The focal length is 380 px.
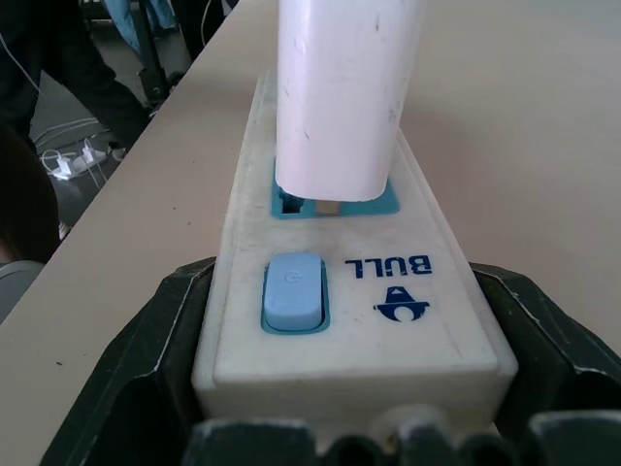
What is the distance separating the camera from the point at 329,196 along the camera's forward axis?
8.3 centimetres

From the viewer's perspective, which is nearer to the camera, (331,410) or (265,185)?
(331,410)

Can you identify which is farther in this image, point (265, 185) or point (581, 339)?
point (265, 185)

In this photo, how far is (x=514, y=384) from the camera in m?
0.066

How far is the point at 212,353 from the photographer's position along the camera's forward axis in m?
0.066

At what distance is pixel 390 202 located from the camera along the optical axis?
0.095m

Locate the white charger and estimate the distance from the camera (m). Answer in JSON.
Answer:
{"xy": [342, 91], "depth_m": 0.065}

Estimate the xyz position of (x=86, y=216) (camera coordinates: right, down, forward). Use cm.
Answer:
(-9.2, -0.7, 15.7)

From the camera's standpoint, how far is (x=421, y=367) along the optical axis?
0.063 meters

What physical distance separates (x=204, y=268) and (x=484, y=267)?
0.207 ft

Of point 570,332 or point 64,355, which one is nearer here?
point 570,332

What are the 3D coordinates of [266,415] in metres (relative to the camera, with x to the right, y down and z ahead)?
(-0.007, 0.032, 0.066)

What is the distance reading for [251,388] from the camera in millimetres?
62

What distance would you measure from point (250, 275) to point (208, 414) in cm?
2.7

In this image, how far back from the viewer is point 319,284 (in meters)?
0.072

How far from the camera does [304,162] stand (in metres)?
0.078

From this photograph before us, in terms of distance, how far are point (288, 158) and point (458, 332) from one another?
0.152ft

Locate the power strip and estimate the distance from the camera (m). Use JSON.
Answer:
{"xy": [349, 319], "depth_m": 0.070}

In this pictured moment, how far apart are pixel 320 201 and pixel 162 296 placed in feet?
0.137
